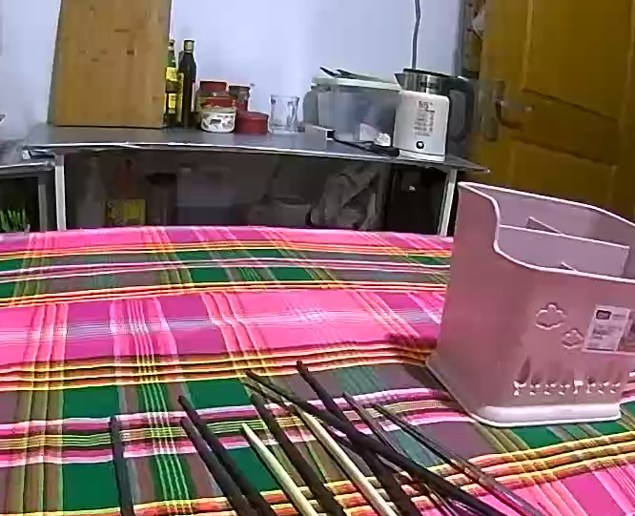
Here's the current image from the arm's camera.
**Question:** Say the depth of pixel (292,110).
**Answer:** 1.72 metres

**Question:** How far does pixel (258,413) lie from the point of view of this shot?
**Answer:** 0.34 metres

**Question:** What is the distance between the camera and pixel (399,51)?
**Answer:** 1.91 metres

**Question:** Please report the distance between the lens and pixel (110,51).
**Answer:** 1.54 metres

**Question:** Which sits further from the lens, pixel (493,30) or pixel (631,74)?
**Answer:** pixel (631,74)

